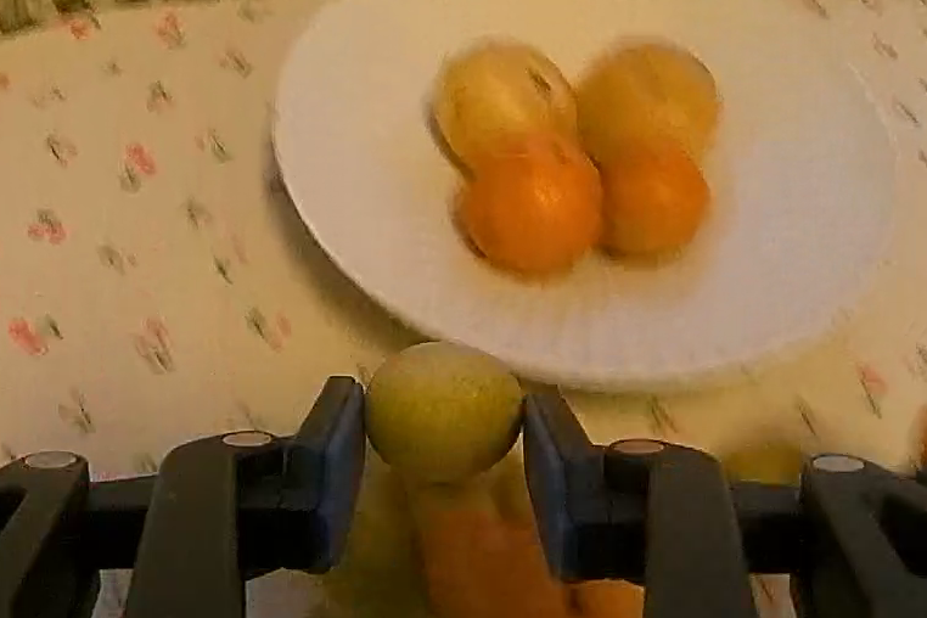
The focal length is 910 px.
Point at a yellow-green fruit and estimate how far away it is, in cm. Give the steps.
Pixel: (444, 408)
Edges: (444, 343), (444, 483)
Span in the image = 483 - 343 = 140 px
Actual span ≈ 2.3 cm
Depth = focal length · actual span / span in the image = 910 · 2.3 / 140 = 14.9 cm
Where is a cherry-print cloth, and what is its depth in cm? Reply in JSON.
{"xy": [39, 237], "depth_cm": 29.6}
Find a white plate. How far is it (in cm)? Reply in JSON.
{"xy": [788, 248], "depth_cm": 27.4}
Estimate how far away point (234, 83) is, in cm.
34.6
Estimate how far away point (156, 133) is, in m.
0.330
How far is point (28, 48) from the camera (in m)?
0.356
